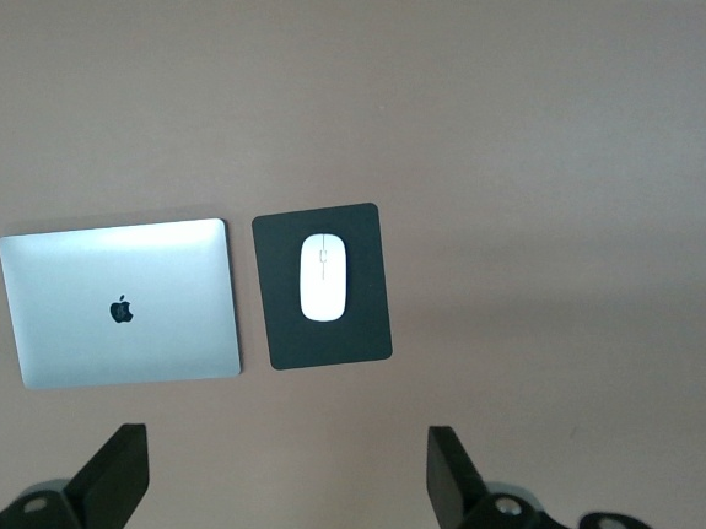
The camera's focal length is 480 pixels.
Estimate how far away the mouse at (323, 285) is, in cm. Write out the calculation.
True size ~ 11.3 cm
Opposite edges: (323, 233), (323, 320)
Size in the image = 320 - 233 = 87 px
Depth = focal length * true size / size in the image = 480 * 11.3 / 87 = 62.3 cm
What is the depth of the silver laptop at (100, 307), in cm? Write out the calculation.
True size ~ 30.6 cm
Opposite edges: (11, 315), (232, 296)
Size in the image = sqrt((232 - 11)**2 + (315 - 296)**2) = 222 px
Depth = focal length * true size / size in the image = 480 * 30.6 / 222 = 66.2 cm
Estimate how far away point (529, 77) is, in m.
0.59
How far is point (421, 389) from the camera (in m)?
0.65
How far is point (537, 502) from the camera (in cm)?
66.4
